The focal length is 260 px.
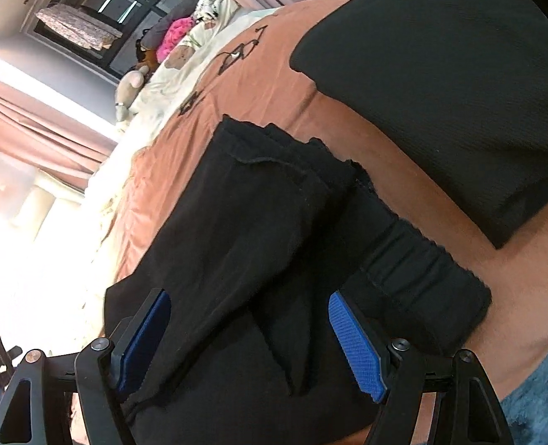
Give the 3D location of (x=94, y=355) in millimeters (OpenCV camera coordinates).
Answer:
(-54, 41, 60)

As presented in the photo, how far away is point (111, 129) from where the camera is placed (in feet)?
4.590

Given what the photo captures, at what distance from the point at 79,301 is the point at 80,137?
1094 mm

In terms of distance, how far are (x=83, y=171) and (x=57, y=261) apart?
68.7 cm

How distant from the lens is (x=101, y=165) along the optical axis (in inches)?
57.29

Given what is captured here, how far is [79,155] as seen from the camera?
4.450 feet

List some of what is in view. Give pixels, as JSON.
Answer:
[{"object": "folded black garment", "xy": [460, 82]}, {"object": "pants", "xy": [251, 261]}]

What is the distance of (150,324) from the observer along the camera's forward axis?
84mm

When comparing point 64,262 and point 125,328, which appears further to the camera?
point 64,262

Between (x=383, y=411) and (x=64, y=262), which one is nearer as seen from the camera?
(x=383, y=411)

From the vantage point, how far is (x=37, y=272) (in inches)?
37.06

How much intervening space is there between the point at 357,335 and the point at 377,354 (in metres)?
0.014

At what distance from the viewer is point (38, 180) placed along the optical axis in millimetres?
1237

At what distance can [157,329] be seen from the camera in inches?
3.52

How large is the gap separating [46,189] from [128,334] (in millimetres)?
1934

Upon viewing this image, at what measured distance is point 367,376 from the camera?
7.0 cm

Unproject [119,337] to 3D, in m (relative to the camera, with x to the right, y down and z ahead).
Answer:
(-0.051, 0.039, 0.072)
